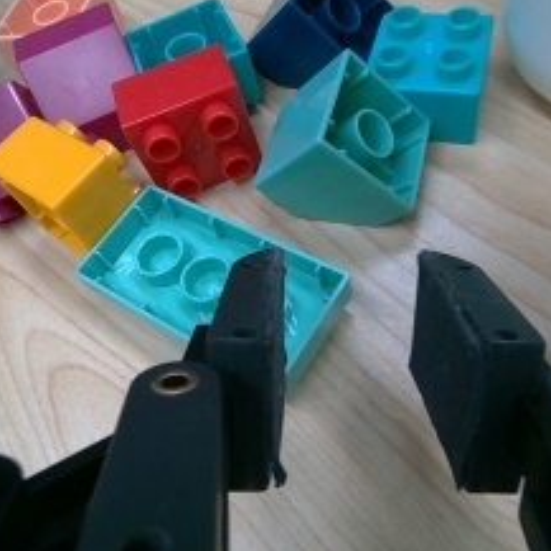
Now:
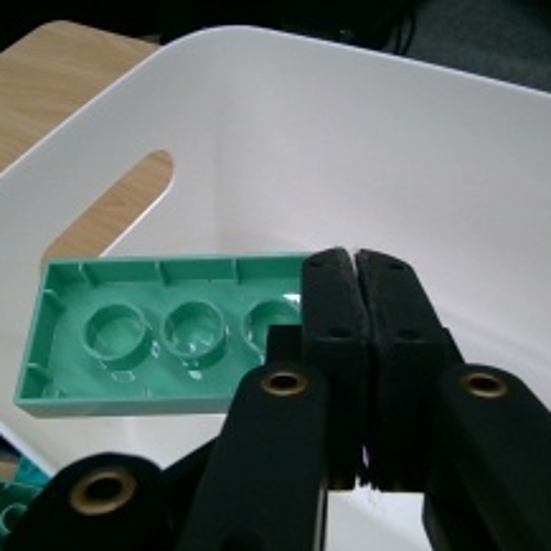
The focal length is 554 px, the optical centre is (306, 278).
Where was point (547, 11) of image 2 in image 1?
out of view
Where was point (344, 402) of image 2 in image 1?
on the gripper
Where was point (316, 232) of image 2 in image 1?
out of view
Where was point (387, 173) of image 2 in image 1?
out of view
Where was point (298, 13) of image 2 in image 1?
out of view
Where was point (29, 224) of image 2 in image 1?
out of view
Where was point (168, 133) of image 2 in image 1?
out of view
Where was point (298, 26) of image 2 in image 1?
out of view
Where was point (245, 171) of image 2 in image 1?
out of view
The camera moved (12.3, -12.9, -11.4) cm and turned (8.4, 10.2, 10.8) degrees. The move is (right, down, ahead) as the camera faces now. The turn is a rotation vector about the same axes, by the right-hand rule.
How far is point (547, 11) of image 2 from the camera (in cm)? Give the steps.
Match in image 1: out of view, so can't triangulate
Estimated depth ≈ 161.6 cm
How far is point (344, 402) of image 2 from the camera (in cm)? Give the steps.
Match in image 1: it moves with the camera, so can't triangulate
Estimated depth ≈ 8.0 cm
